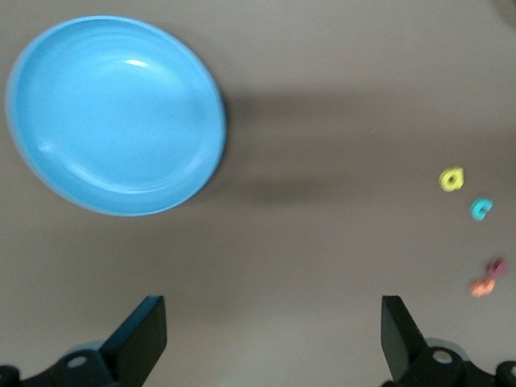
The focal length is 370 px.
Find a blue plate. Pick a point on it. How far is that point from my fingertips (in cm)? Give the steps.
Where the fingertips would meet: pixel (274, 303), depth ≈ 16.4 cm
Blue plate: pixel (115, 113), depth ≈ 37.0 cm
Ahead = object depth - fingertip depth = 37.0 - 16.4 = 20.6 cm
Right of the fingertips ≈ -17.5 cm
Down from the fingertips ≈ -11.5 cm
Total distance = √(ahead² + right² + down²) = √(20.6² + (-17.5)² + (-11.5)²) = 29.4 cm
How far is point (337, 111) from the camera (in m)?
0.402
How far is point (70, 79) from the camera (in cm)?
35.4
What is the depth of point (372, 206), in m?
0.445
